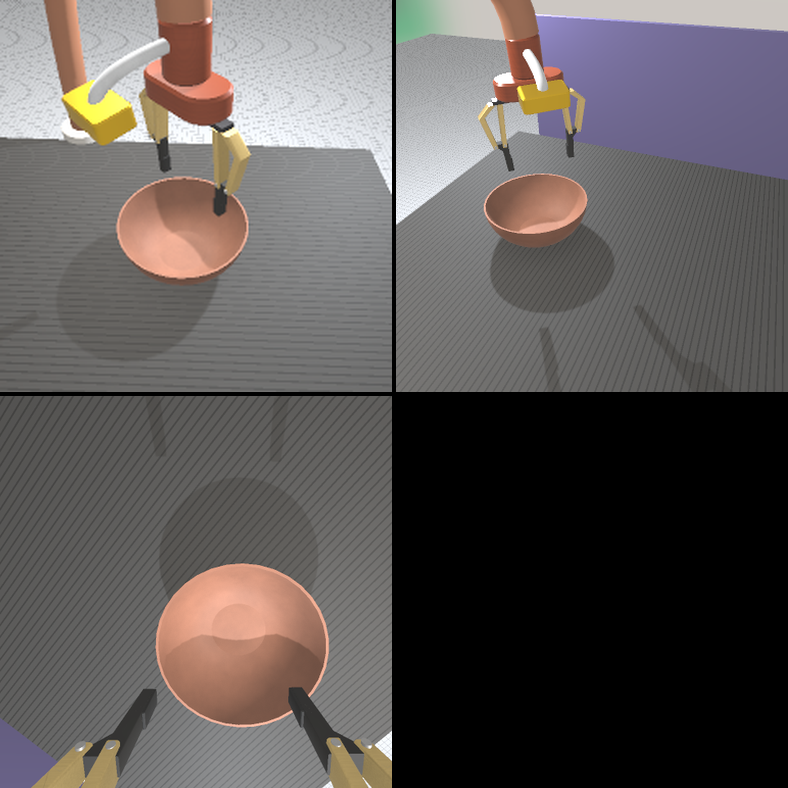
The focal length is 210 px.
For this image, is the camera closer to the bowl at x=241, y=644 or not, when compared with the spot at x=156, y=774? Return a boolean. True
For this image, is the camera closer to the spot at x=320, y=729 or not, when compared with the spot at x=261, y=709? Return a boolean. True
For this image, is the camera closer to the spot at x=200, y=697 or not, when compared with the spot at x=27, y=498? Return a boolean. True
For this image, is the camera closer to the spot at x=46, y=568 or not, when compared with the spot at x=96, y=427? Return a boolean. False
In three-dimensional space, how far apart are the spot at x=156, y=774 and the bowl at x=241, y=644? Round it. 11 in
